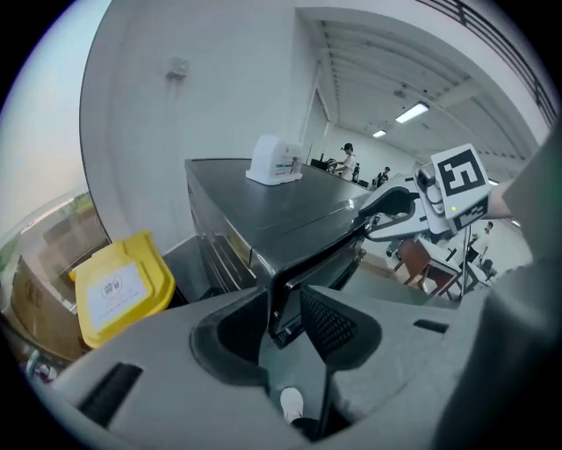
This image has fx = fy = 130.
Prompt: Could you estimate how far point (326, 301) is from the camera in cm? Roughly is fine. Spell it out.
Response: eight centimetres

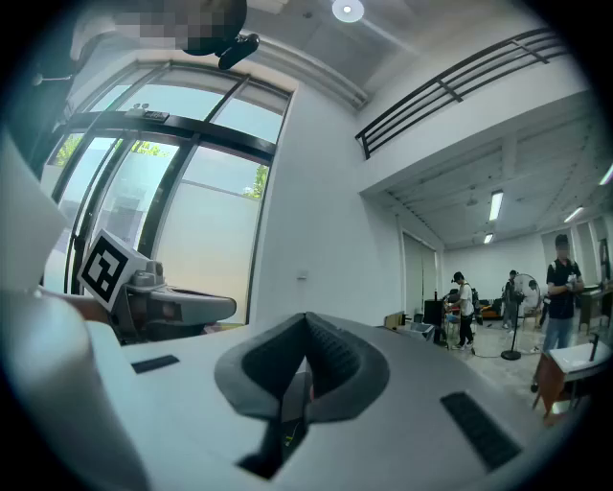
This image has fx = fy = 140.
Prompt: Could you estimate how far point (366, 188) is from the camera in cm? Roughly is fine. Spell it out.
Response: one hundred seventy-six centimetres

